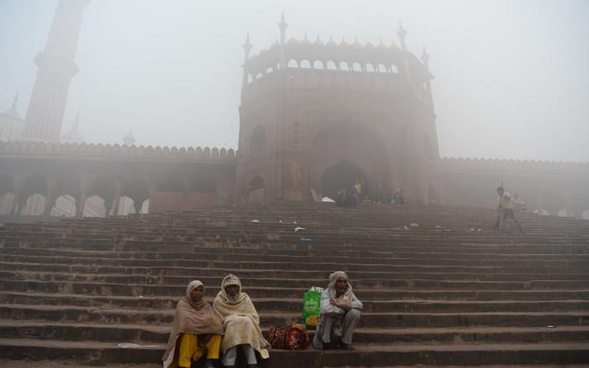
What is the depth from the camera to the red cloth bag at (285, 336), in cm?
330.0
